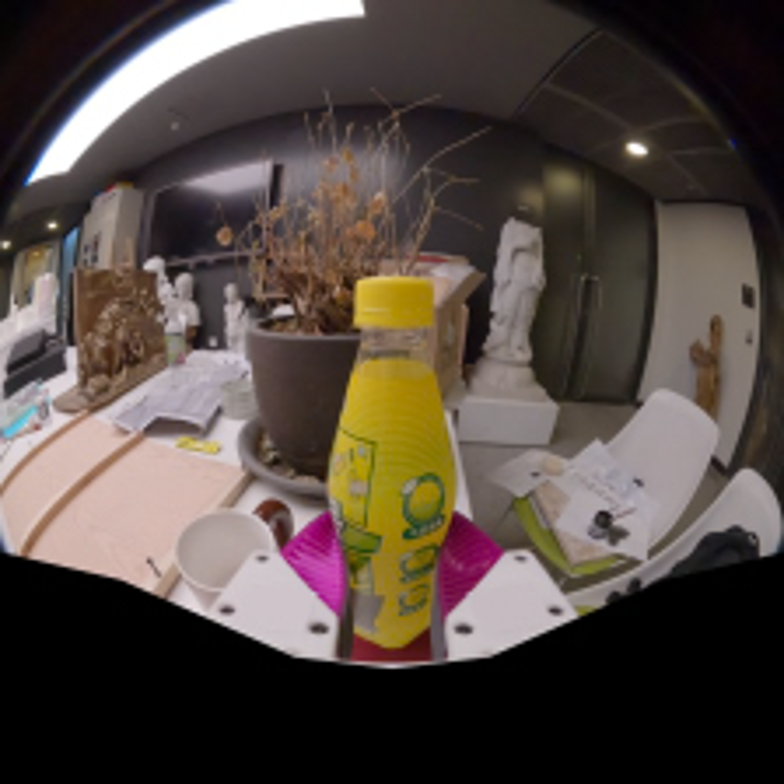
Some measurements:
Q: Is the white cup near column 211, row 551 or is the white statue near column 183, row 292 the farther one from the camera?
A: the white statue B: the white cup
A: A: the white statue
